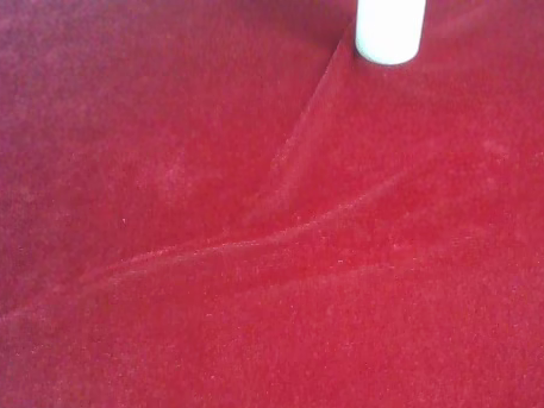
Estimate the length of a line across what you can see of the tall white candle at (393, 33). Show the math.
Real size ≈ 4.9 cm
Edges: (355, 33), (421, 33)
Apparent size = 421 - 355 = 66 px
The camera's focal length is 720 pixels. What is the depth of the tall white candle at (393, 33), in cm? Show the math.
Distance = focal length · real size / apparent size = 720 · 4.9 / 66 = 53.5 cm
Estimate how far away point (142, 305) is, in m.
0.42
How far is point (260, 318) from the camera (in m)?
0.42
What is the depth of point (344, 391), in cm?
39.3
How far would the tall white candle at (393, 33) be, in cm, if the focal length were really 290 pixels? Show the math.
Distance = focal length · real size / apparent size = 290 · 4.9 / 66 = 21.5 cm
